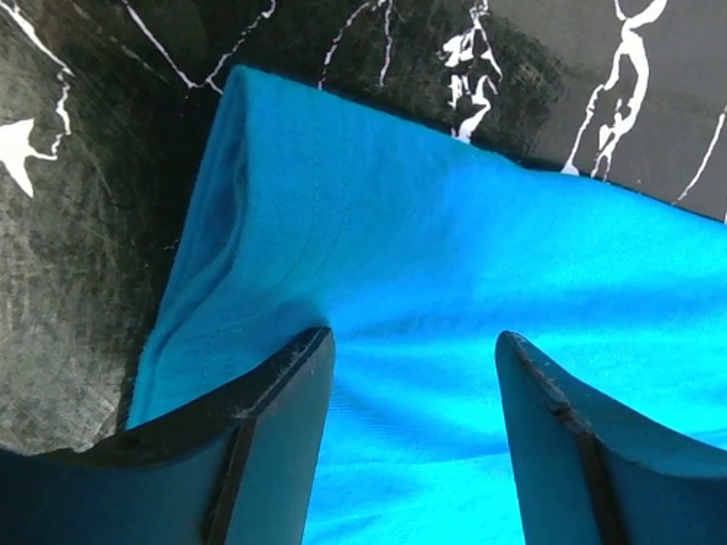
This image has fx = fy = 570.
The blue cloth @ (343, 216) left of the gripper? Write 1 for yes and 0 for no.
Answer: 1
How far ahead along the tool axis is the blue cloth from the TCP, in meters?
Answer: 0.012
